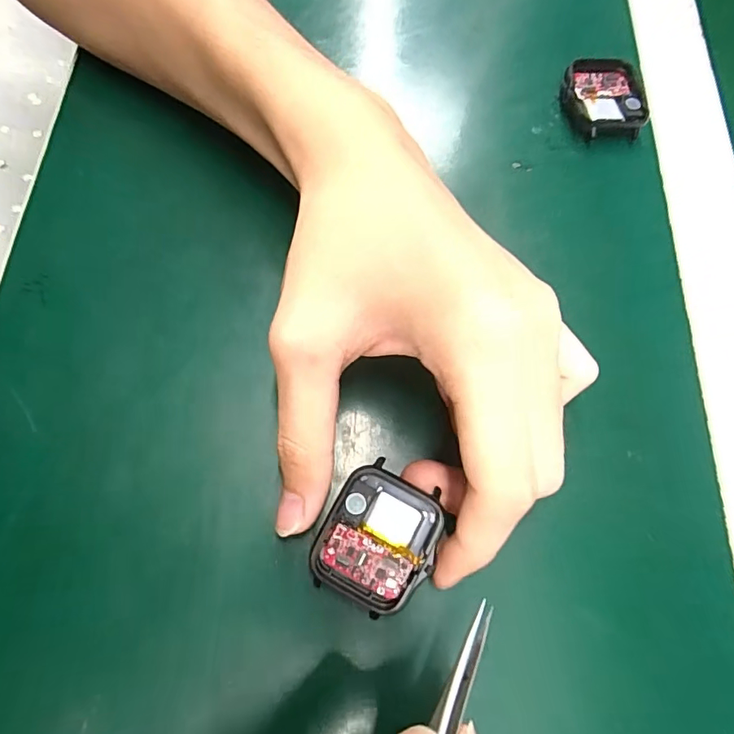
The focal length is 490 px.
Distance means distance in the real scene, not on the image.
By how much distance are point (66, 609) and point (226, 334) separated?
0.110 m

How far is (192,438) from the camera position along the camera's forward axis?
0.184 metres

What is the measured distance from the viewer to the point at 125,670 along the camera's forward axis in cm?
16.4

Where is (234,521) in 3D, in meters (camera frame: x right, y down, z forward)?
(-0.049, 0.057, 0.181)

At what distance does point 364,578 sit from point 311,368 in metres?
0.077

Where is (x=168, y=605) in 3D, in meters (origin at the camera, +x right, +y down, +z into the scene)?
(-0.069, 0.082, 0.171)

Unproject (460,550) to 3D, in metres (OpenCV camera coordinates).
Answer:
(0.029, 0.058, 0.155)

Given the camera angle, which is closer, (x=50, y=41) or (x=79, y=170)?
(x=79, y=170)

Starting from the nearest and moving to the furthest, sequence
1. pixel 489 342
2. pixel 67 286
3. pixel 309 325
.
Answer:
pixel 489 342, pixel 309 325, pixel 67 286

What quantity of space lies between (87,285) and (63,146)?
7.7 cm

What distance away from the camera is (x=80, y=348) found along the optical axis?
199 mm

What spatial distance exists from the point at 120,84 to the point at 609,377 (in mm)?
268

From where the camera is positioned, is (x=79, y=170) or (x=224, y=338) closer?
(x=224, y=338)

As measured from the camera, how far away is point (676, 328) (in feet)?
0.724

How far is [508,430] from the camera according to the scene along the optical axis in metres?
0.138

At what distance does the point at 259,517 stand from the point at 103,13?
8.63 inches

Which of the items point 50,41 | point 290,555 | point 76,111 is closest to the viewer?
point 290,555

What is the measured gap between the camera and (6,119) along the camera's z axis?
1139 mm

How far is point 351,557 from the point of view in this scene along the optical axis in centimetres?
17.4

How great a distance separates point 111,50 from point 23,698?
0.849ft

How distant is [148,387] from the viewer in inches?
7.57

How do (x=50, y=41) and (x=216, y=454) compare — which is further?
(x=50, y=41)

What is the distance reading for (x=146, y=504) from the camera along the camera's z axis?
17.8cm
